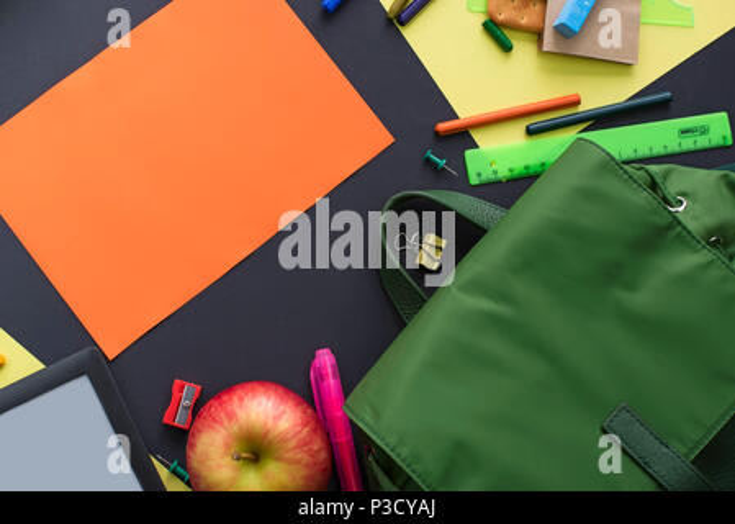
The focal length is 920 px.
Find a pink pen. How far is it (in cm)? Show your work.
Pixel: (334, 418)
Endpoints: (320, 349), (352, 490)
Apparent span = √((352 - 320)² + (490 - 349)²) = 145 px
Actual span ≈ 8.3 cm
Depth = focal length · actual span / apparent span = 920 · 8.3 / 145 = 52.7 cm
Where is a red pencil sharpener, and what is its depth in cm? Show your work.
Pixel: (182, 403)
Endpoints: (175, 426), (189, 382)
Apparent span = √((189 - 175)² + (426 - 382)²) = 46 px
Actual span ≈ 2.6 cm
Depth = focal length · actual span / apparent span = 920 · 2.6 / 46 = 52.0 cm
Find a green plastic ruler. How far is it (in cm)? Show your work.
Pixel: (606, 140)
Endpoints: (468, 166), (730, 130)
Apparent span = √((730 - 468)² + (166 - 130)²) = 264 px
Actual span ≈ 15.9 cm
Depth = focal length · actual span / apparent span = 920 · 15.9 / 264 = 55.4 cm
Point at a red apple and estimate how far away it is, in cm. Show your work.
Pixel: (257, 442)
Endpoints: (189, 439), (328, 446)
Apparent span = √((328 - 189)² + (446 - 439)²) = 139 px
Actual span ≈ 7.5 cm
Depth = focal length · actual span / apparent span = 920 · 7.5 / 139 = 49.6 cm
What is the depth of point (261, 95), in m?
0.539
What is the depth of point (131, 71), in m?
0.534
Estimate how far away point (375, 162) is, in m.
0.542
